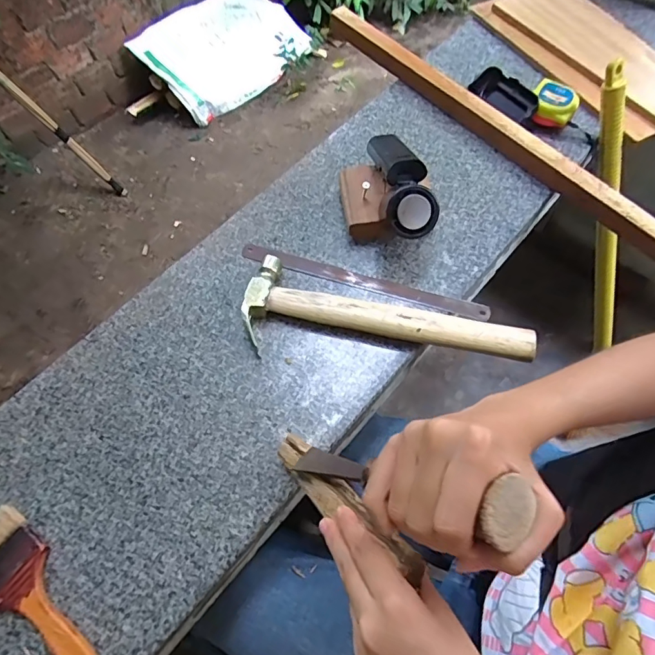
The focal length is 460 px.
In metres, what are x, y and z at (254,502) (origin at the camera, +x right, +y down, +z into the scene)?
(-0.070, 0.169, 0.439)

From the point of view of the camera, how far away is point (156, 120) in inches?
83.76

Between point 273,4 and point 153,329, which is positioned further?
point 273,4

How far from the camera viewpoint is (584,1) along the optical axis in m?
0.769

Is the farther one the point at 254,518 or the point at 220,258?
the point at 220,258

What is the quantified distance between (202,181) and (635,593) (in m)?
2.024

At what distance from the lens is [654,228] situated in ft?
1.741

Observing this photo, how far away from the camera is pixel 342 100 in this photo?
7.229 feet

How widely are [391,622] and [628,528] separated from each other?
0.694ft

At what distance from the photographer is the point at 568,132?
63.7cm

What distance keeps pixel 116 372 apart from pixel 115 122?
2.050 m

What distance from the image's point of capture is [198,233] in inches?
73.94

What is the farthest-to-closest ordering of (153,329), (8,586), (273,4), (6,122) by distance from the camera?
(273,4), (6,122), (153,329), (8,586)

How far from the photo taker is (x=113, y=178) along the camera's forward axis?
1.942 metres

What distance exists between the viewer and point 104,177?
1.901m

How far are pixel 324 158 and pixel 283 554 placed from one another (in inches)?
20.34

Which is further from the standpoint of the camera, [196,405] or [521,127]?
[521,127]

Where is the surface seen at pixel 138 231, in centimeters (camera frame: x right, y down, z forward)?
(-77.0, -39.4, 186.1)

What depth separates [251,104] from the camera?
220.0 cm

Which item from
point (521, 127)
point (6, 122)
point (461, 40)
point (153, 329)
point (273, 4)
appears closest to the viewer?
point (153, 329)

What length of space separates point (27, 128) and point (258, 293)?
2079mm

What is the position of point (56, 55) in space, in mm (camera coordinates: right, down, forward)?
(-1115, -1118, 1875)

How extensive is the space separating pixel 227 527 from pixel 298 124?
79.35 inches
